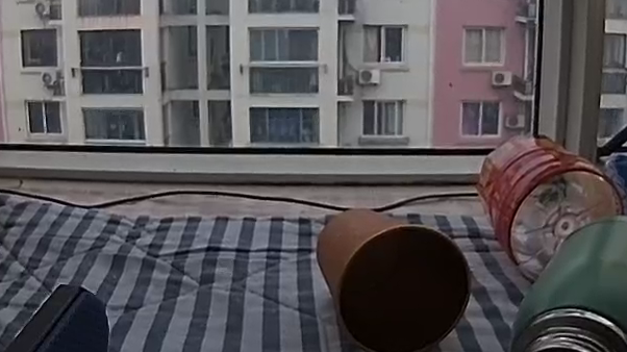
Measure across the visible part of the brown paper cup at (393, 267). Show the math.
Actual size ≈ 7.1 cm
Endpoints: (368, 350), (407, 223)
Apparent size = √((407 − 368)² + (350 − 223)²) = 133 px
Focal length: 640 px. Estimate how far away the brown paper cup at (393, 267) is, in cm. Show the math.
Distance = focal length × actual size ÷ apparent size = 640 × 7.1 ÷ 133 = 34.2 cm
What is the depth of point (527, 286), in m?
0.404
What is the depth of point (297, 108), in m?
0.691
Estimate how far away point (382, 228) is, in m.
0.320
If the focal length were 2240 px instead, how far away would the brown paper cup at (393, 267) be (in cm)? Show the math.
Distance = focal length × actual size ÷ apparent size = 2240 × 7.1 ÷ 133 = 119.6 cm
